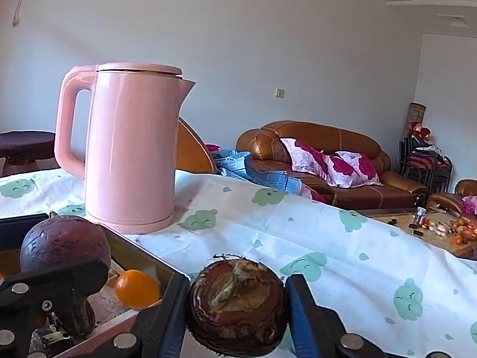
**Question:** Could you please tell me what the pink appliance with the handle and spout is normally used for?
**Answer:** Boiling water

**Question:** Let's figure out how wide the brown mangosteen at 238,311 is.
**Answer:** around 3.6cm

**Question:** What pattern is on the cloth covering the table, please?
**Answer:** Green cartoon-like shapes on white

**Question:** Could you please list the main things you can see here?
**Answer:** There is a kettle, a round brown item in a gripper, a tray with a purple fruit and a small orange one, a tablecloth, and a sofa with cushions.

**Question:** Depth estimate for the brown mangosteen at 238,311, please.
**Answer:** around 9.9cm

